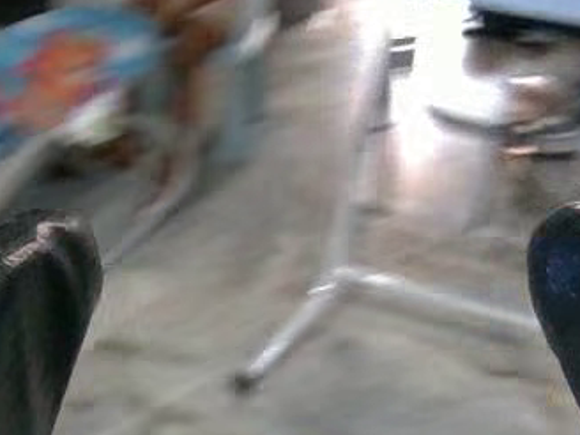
Find the distance between the point at (38,289) and the camera. Answer in centimeters.
=> 7.8 cm.
Would the point at (259,388) be farther from the viewpoint than the point at (16,255)? Write 1 for yes and 0 for no.
=> 1
Guess how far the point at (570,335) is from the lens. Answer in centimeters.
=> 9.5 cm.
the point at (64,276) further than 7 cm from cam
Write 1 for yes and 0 for no.
=> 1
